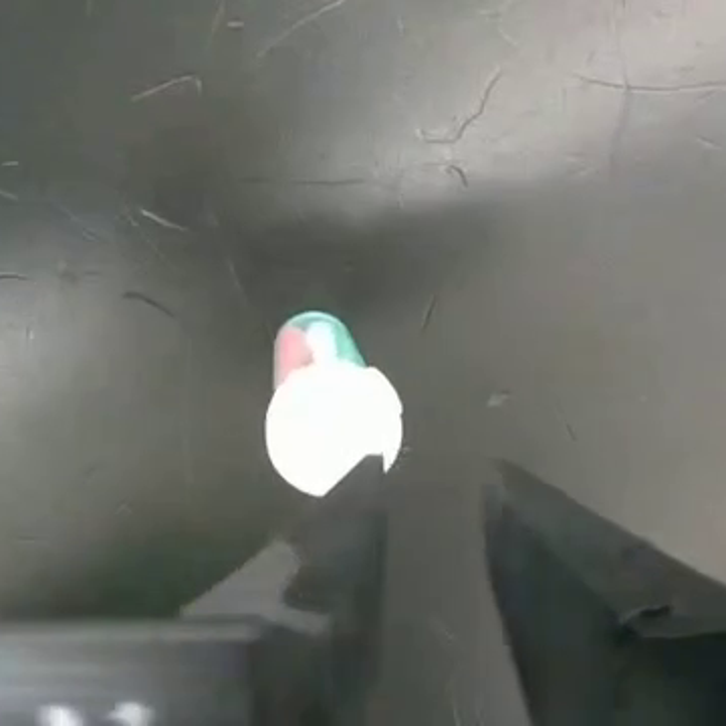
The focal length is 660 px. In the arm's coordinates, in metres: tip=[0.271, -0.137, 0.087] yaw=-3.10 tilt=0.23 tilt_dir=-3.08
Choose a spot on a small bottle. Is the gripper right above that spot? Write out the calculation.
Small bottle: pixel (335, 410)
Where the gripper would land: (353, 348)
Offset right in the image ≈ -0.014 m
Offset up in the image ≈ 0.006 m, after correcting for the viewing angle (in raw pixels, the point is below the landing spot)
Image right, in the arm's axes = (cos(yaw), sin(yaw)) = (cos(-3.10), sin(-3.10)) = (-0.999, -0.042)
Image up, in the arm's axes = (-sin(yaw), cos(yaw)) = (0.042, -0.999)
Move = offset right * image right + offset up * image up = -0.014 * (-0.999, -0.042) + 0.006 * (0.042, -0.999) = (0.014, -0.005) m
Goal = tip + move = (0.271, -0.137) + (0.014, -0.005) = (0.285, -0.142) m
Length of the move = sqrt(0.014^2 + (-0.005)^2) = 0.015 m
Lined up (within 0.02 m)? 0.015 < 0.02, so yes
